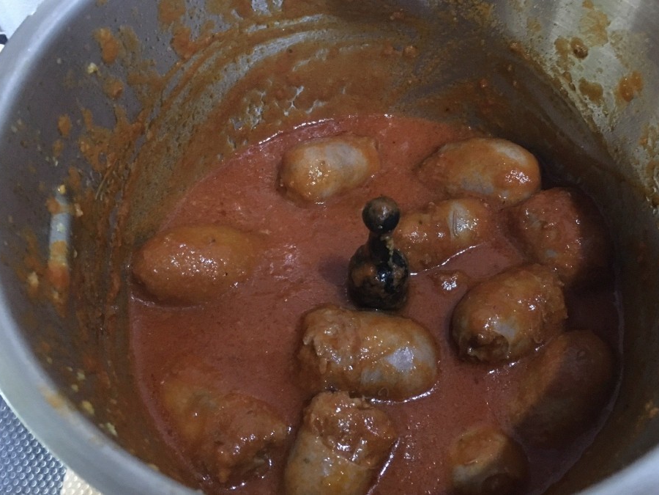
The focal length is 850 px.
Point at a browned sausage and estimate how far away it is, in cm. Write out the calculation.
Position in the image: (367, 353)
Edges: (302, 342), (437, 366)
Span in the image = sqrt((437 - 302)^2 + (366 - 342)^2) = 137 px
Physical span ≈ 5.5 cm
Depth = focal length * physical span / span in the image = 850 * 5.5 / 137 = 34.1 cm
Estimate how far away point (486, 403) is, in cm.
35.1
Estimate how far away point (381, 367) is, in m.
0.34
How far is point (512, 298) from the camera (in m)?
0.35
